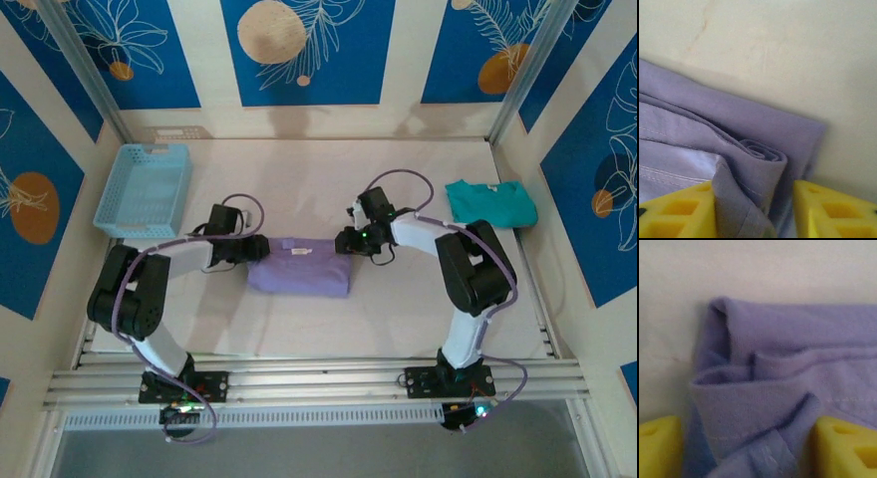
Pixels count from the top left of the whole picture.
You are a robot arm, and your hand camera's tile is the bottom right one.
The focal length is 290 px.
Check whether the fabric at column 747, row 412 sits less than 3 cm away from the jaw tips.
yes
